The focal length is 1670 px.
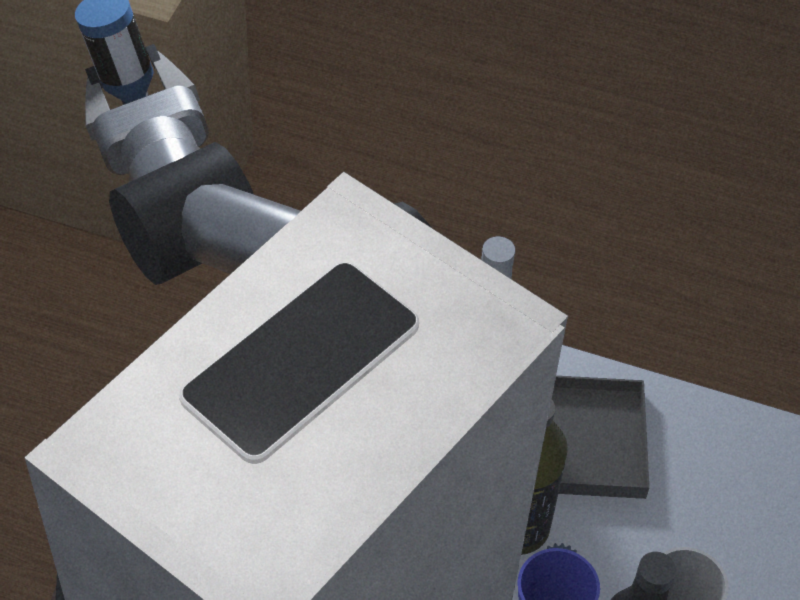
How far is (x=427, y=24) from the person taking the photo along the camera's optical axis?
337.2cm

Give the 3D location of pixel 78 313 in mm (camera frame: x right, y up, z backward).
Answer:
(-563, -24, -2915)

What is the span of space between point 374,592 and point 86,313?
1948 millimetres

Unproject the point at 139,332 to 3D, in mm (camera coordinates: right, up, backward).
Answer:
(-453, -56, -2895)

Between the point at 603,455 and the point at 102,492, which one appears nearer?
the point at 102,492

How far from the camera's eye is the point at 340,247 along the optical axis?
110.6cm

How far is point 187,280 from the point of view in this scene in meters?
2.966

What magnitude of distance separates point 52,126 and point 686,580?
162.1cm

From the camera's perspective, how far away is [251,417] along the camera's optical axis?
1.015 metres

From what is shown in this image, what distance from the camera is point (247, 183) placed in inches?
62.58

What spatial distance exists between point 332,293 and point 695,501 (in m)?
0.703

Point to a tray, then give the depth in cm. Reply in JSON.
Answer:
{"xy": [603, 436], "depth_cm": 169.3}

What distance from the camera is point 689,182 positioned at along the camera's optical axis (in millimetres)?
3144

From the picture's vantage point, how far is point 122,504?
3.231 feet

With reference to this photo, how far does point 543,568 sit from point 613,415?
0.241 meters

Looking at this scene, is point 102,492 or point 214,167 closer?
point 102,492

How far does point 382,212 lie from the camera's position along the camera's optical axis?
1.125 m

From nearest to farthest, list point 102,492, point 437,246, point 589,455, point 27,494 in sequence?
point 102,492 → point 437,246 → point 589,455 → point 27,494
